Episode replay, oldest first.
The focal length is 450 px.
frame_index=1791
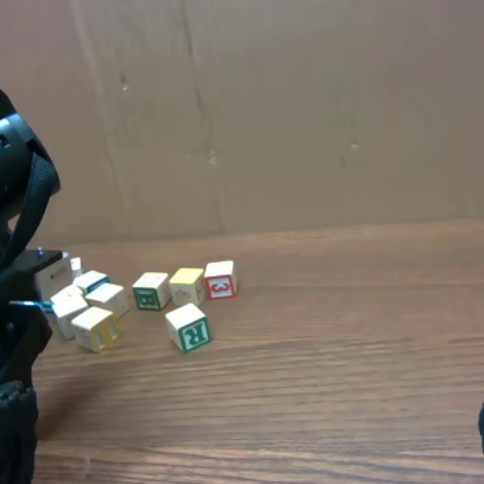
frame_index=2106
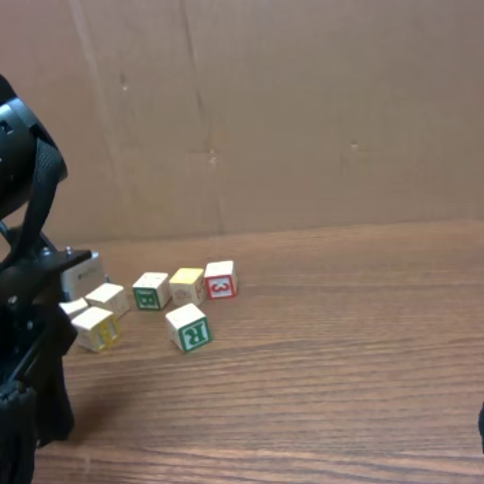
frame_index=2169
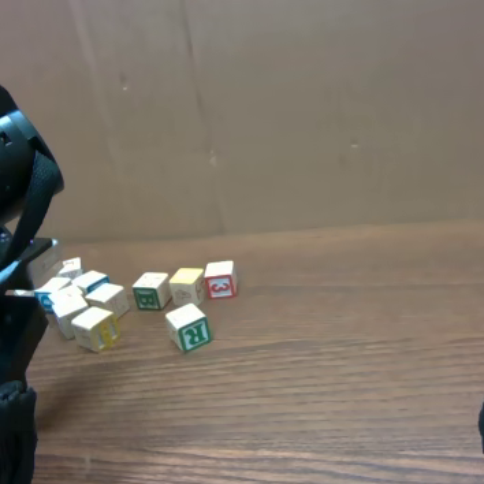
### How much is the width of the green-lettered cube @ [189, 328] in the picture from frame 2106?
3.3 cm

